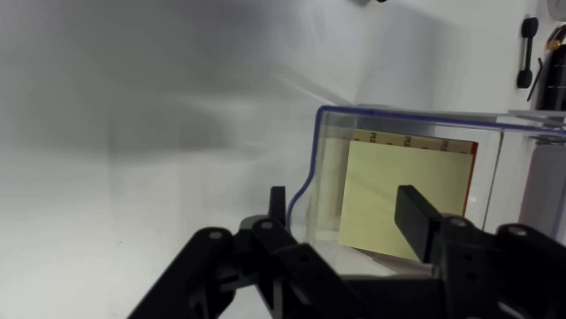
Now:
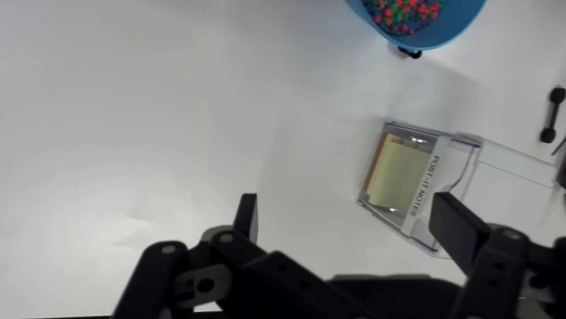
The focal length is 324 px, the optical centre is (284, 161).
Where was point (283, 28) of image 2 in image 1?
out of view
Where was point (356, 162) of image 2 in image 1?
[327, 184]
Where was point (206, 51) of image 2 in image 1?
out of view
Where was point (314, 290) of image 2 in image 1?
on the gripper
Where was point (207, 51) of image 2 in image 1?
out of view
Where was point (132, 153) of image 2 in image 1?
out of view
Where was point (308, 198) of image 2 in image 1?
hidden
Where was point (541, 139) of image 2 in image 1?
[518, 85]
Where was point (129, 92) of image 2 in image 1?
out of view
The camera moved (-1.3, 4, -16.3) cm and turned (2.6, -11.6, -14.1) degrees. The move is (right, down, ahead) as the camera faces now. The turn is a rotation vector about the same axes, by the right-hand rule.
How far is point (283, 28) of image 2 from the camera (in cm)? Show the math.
Match in image 1: out of view, so can't triangulate
Estimated depth ≈ 32.2 cm
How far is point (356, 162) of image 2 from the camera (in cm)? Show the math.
Match in image 1: (327, 184)
Lens distortion: small
Without the rotation = (327, 184) rotated by (-2.6, 11.6, 14.1) degrees = (387, 219)
Disparity in y = 219 − 162 = 57 px
Pixels from centre = 219 − 161 = 58 px
Depth = (focal length × move down − pixels from centre × move ahead) ÷ disparity = (324 × 4 − 58 × (-16.3)) ÷ 57 = (1296 − (-945.4)) ÷ 57 = 2241.4 ÷ 57 = 39.3 cm
